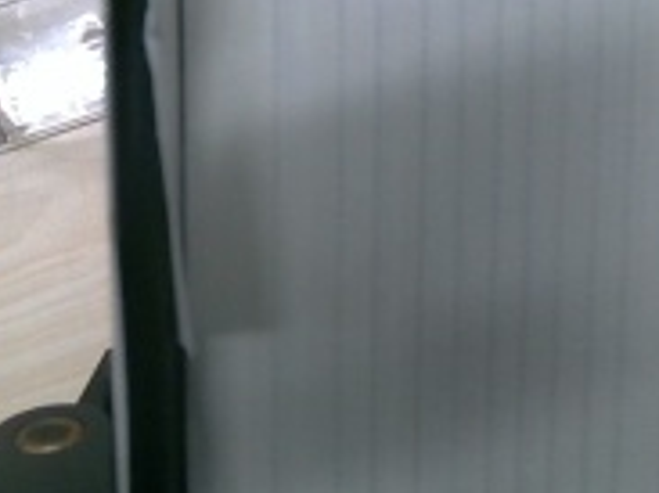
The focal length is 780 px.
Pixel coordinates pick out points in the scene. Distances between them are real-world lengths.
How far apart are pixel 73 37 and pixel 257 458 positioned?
8.84 inches

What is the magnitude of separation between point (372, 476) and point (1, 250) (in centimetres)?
23.2

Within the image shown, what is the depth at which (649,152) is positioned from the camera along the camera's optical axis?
0.058m

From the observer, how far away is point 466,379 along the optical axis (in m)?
0.060

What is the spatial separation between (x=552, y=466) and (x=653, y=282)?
0.053 ft

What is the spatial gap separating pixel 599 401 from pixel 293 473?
2.4 centimetres

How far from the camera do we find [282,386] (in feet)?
0.197

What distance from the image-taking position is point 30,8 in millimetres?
251

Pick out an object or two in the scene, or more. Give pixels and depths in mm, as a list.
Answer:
- block [484, 268]: 59 mm

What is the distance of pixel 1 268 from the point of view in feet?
0.861

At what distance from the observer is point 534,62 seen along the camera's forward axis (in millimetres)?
57

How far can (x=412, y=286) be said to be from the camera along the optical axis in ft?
0.194

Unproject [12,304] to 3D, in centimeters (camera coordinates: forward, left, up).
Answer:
(26.5, 10.9, -2.0)

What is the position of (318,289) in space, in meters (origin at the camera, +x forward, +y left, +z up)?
(0.059, 0.001, -0.003)

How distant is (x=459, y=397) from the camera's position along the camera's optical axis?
60mm
